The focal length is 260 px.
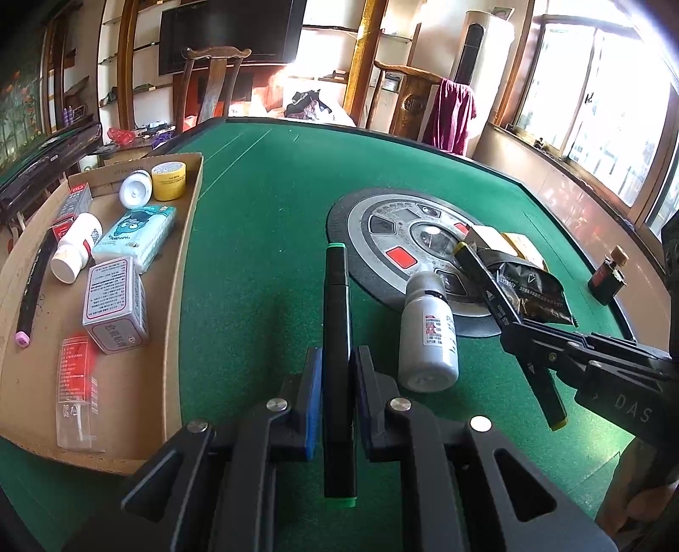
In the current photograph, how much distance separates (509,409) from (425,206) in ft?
0.831

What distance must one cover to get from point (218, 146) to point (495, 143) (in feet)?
6.198

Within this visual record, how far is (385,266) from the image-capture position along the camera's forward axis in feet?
0.705

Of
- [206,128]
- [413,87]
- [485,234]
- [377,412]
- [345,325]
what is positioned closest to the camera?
[377,412]

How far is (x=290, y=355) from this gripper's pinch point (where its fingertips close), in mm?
34

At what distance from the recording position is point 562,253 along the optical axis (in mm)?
336

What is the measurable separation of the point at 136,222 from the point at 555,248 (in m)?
0.580

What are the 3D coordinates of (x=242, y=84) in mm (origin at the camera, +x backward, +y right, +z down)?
(-1538, -773, -1629)

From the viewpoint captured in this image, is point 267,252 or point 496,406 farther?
point 267,252

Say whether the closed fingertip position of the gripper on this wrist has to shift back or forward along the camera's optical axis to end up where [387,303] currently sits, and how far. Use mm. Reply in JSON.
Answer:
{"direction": "forward", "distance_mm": 57}

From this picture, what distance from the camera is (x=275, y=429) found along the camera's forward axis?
2.77 inches

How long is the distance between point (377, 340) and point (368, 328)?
0.011 metres

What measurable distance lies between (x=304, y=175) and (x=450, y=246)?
0.657 feet

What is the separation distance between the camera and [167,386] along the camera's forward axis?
0.290 feet

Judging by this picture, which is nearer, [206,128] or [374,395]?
[374,395]

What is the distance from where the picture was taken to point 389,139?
1.713ft

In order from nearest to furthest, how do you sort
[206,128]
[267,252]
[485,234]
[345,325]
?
[345,325] < [267,252] < [485,234] < [206,128]

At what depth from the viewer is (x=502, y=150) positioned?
1.379 meters

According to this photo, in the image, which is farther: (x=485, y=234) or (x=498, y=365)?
(x=485, y=234)

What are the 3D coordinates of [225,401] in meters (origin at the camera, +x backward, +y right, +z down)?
(-0.121, -0.061, 0.061)

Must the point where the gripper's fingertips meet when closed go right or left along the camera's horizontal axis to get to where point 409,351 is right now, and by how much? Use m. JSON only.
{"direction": "right", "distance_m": 0.038}

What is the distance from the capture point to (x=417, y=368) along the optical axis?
0.412ft

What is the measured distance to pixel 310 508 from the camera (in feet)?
0.298

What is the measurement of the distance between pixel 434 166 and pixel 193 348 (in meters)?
0.497

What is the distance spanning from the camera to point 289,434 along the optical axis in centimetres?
6.9

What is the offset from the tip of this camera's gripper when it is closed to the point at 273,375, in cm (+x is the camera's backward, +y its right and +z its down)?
(-0.7, -3.6, 1.5)

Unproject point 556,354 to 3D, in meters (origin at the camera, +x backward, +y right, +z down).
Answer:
(-0.099, 0.116, 0.036)
